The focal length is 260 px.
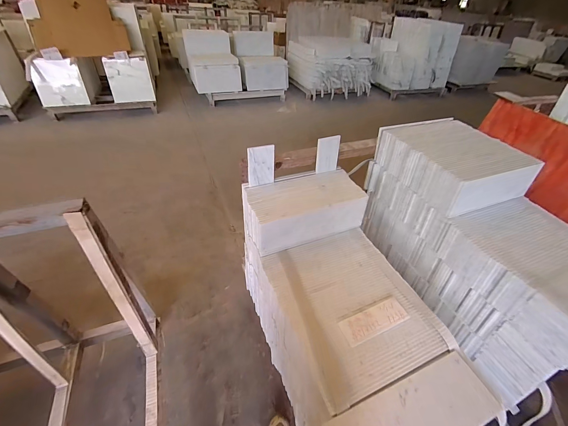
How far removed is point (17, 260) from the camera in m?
1.478

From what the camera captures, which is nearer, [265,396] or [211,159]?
[265,396]

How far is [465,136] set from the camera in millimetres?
1138

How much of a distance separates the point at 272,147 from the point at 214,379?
108.6 centimetres

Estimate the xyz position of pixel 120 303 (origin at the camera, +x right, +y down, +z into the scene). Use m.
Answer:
(-0.565, 0.311, 0.895)

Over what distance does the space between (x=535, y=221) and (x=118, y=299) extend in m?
1.499

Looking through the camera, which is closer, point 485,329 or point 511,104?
point 485,329

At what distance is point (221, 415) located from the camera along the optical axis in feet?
3.654

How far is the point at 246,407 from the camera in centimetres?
116.7

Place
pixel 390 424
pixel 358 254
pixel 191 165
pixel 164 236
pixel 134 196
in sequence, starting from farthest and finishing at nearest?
pixel 191 165, pixel 134 196, pixel 164 236, pixel 358 254, pixel 390 424

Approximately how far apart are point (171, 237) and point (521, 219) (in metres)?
1.931

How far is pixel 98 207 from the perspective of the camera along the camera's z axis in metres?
2.123

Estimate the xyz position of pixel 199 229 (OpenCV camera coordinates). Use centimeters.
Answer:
(-63.7, 12.3, 194.6)

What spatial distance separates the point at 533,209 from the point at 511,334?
49.3 centimetres

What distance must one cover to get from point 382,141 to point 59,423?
5.382ft

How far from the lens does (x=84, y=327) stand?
1.643m

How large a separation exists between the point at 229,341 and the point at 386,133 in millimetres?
1261

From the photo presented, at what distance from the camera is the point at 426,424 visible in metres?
0.624

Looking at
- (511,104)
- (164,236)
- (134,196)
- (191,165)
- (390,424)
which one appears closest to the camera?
(390,424)

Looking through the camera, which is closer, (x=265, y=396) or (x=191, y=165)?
(x=265, y=396)

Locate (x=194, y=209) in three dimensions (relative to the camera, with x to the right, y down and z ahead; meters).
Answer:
(-0.743, -0.028, 2.161)

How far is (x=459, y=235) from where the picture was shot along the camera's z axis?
0.919 meters

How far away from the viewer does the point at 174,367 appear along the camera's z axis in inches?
49.04
